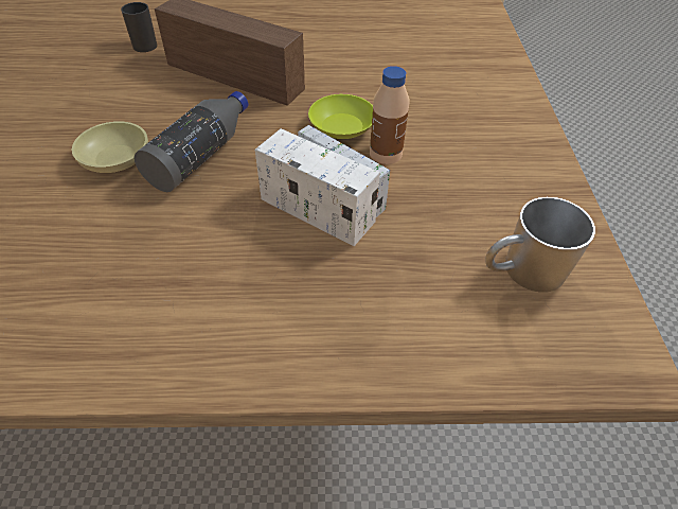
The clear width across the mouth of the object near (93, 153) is 96 mm.
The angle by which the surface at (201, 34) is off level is 90 deg.
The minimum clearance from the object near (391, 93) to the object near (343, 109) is 13 mm.
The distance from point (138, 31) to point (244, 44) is 244 mm.
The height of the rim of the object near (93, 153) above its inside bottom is 25 mm.
